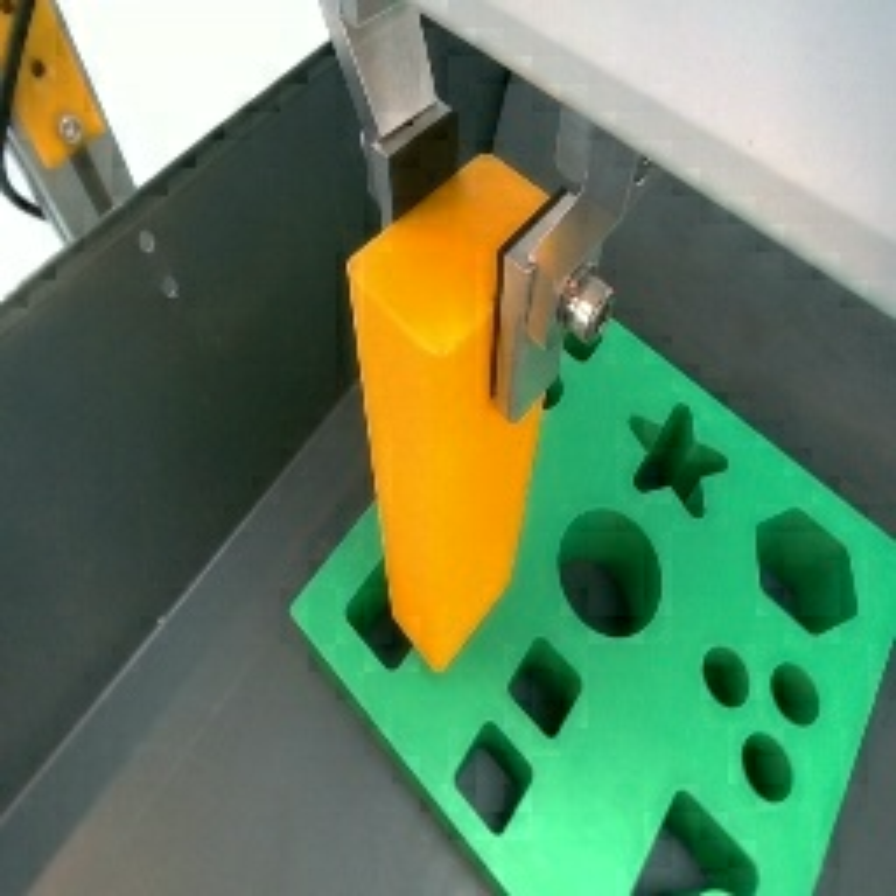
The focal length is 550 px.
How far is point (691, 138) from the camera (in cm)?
7.3
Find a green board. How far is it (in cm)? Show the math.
Position in the image: (677, 677)
Endpoints: (446, 814), (842, 502)
Apparent size = √((842 − 446)² + (814 − 502)²) = 504 px
Actual size ≈ 24.6 cm
Distance from the camera = focal length × actual size / apparent size = 550 × 24.6 / 504 = 26.8 cm
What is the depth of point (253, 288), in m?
0.298
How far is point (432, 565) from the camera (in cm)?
17.4
